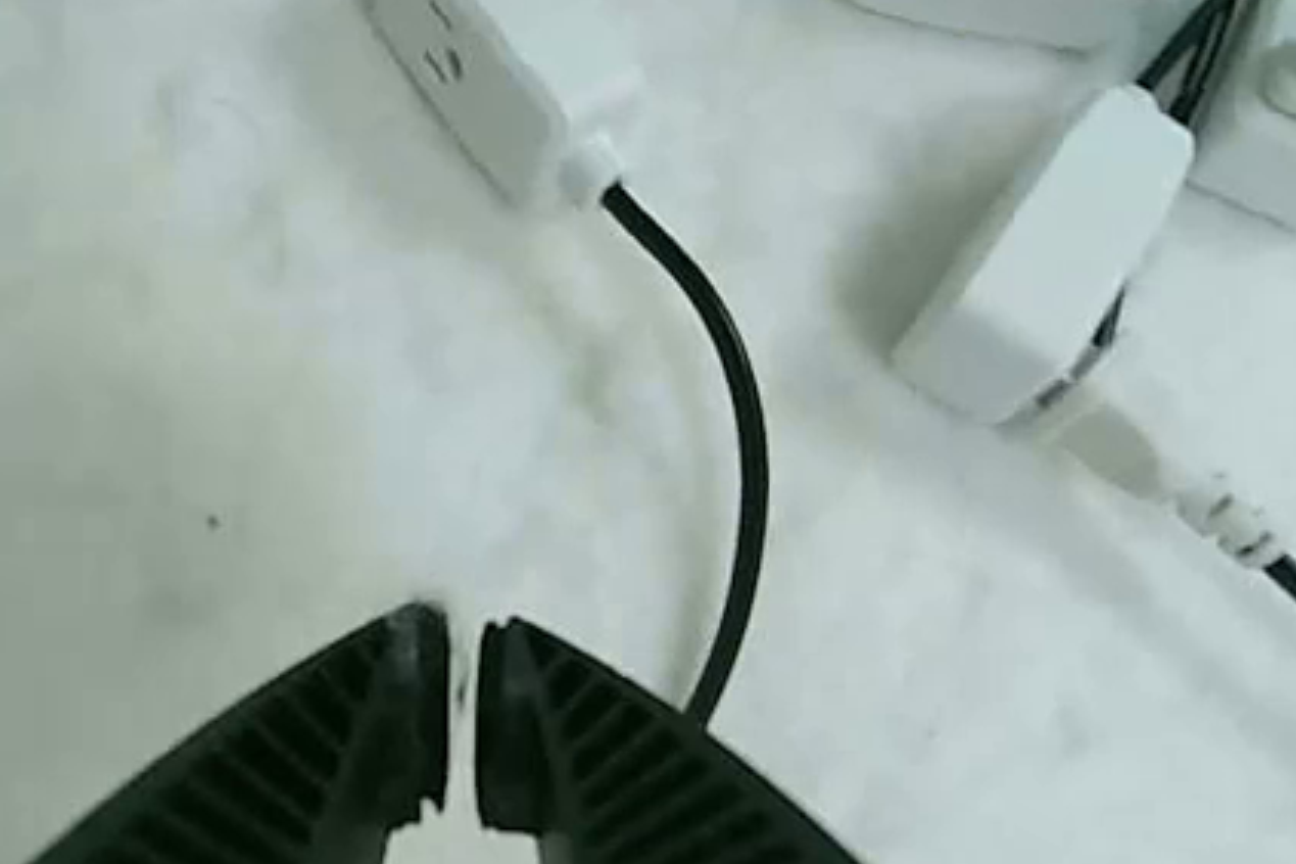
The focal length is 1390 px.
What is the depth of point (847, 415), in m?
0.226
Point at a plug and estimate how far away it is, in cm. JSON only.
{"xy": [485, 10], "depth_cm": 21.4}
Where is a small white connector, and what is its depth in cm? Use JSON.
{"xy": [997, 341], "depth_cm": 20.7}
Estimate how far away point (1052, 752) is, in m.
0.210
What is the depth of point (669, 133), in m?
0.239
